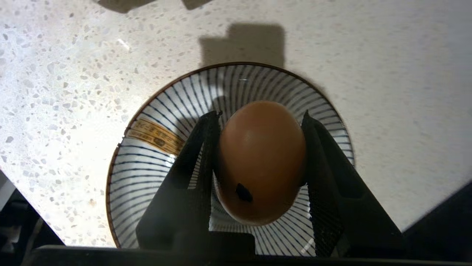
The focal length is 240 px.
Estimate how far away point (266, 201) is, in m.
0.10
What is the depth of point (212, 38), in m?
0.18
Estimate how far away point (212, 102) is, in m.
0.17
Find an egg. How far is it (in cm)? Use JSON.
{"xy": [259, 171], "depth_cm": 9.4}
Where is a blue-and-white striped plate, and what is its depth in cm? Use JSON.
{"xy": [226, 85], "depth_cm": 16.2}
